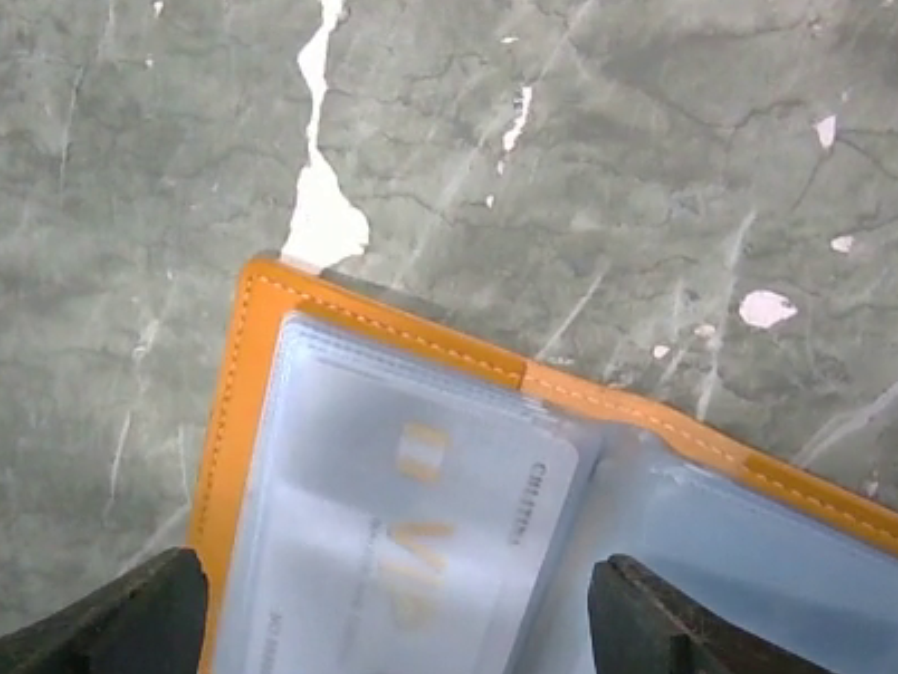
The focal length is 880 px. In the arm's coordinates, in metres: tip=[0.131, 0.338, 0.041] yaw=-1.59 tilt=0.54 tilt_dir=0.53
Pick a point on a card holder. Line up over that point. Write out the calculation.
Card holder: at (416, 494)
Spot straight below the gripper: (444, 516)
Gap right in the image: about -0.006 m
Gap up in the image: about 0.003 m
Image right, in the arm's axes = (cos(yaw), sin(yaw)) = (cos(-1.59), sin(-1.59)) = (-0.019, -1.000)
Image up, in the arm's axes = (-sin(yaw), cos(yaw)) = (1.000, -0.019)
Move = gap right * image right + gap up * image up = -0.006 * (-0.019, -1.000) + 0.003 * (1.000, -0.019) = (0.003, 0.006) m
Target = tip + move = (0.131, 0.338) + (0.003, 0.006) = (0.134, 0.344) m
Length of the move = sqrt(0.003^2 + 0.006^2) = 0.007 m
Lined up before moving (within 0.02 m)? 0.007 < 0.02, so yes
